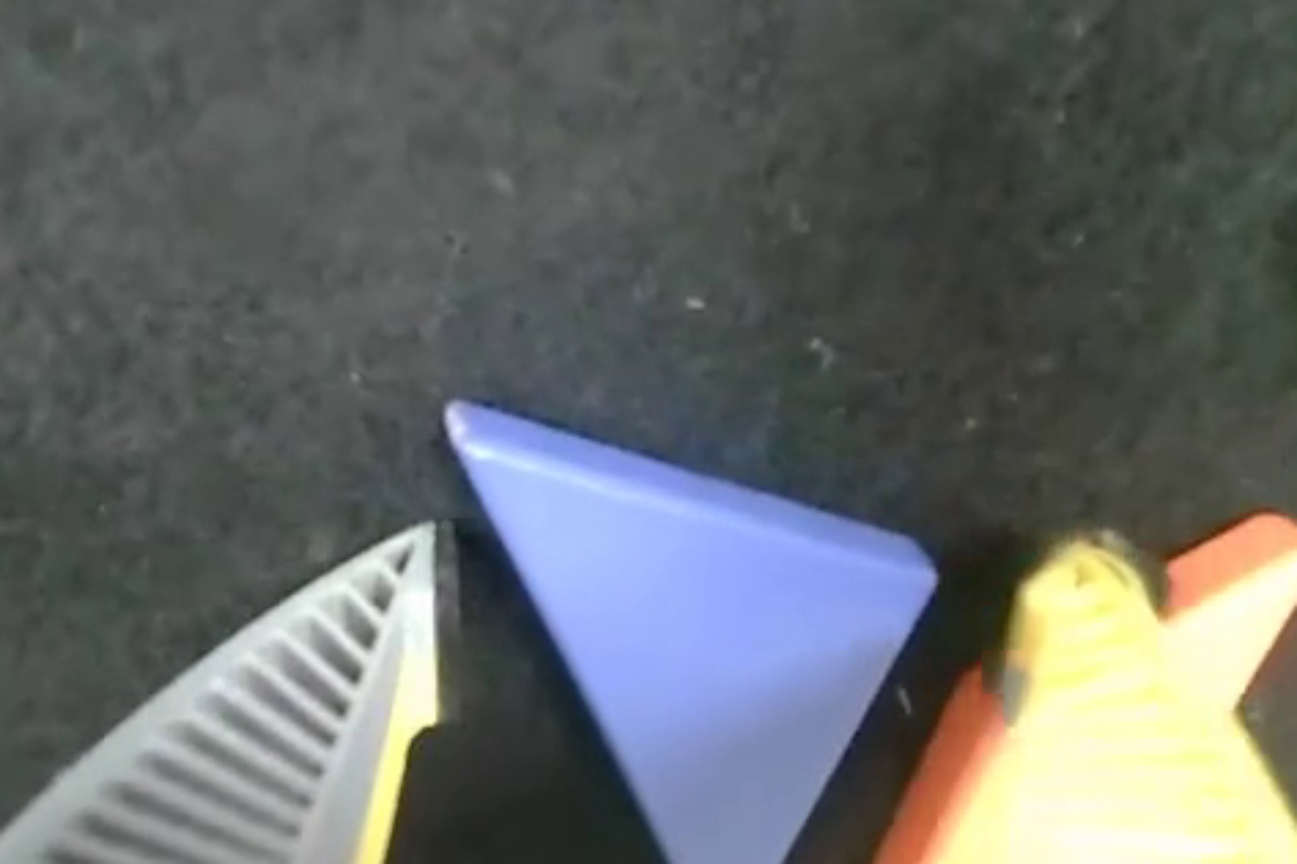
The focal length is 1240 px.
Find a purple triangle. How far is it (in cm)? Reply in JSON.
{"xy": [728, 621], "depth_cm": 10.9}
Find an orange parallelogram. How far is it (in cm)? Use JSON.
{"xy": [1240, 580], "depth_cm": 11.6}
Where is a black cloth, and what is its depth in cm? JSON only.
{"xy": [845, 119], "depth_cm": 10.4}
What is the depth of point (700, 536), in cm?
10.7
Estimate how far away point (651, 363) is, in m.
0.109
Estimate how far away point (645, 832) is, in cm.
12.8
